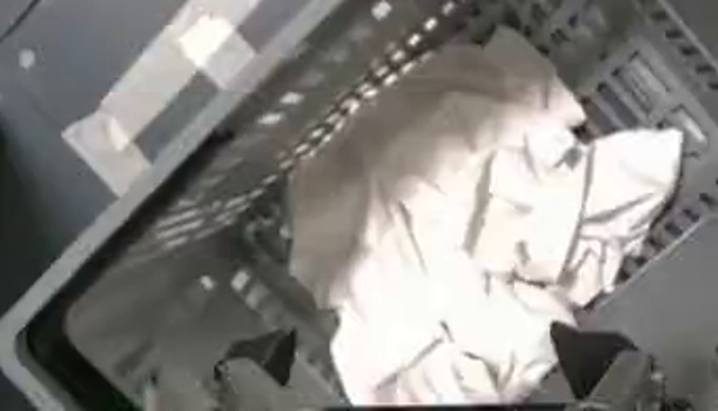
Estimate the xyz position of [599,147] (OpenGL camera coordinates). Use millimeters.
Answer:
(168, 40, -473)

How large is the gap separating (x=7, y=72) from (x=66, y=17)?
0.07 meters

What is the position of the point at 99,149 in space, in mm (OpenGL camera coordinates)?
(-203, 44, -557)

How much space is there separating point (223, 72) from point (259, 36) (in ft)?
0.13

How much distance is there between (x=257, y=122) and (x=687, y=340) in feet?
0.92

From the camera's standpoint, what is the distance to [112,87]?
54.4 centimetres

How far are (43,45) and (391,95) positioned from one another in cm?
27.9

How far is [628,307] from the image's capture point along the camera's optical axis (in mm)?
469

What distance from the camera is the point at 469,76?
0.47 m

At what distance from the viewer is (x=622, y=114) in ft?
1.64

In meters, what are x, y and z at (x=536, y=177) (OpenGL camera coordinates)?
(0.118, 0.019, -0.452)

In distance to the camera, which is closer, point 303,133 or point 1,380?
point 303,133

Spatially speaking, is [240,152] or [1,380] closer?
[240,152]

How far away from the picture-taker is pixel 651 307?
0.45m

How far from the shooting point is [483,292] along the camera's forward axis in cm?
46.7

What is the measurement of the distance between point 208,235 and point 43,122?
0.18m

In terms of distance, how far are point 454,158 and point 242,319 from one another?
192 millimetres

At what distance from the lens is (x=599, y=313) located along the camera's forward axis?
1.602ft

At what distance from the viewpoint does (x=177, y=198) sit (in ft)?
1.12

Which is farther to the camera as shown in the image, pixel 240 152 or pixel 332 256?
pixel 332 256

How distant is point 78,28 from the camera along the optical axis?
0.54 metres
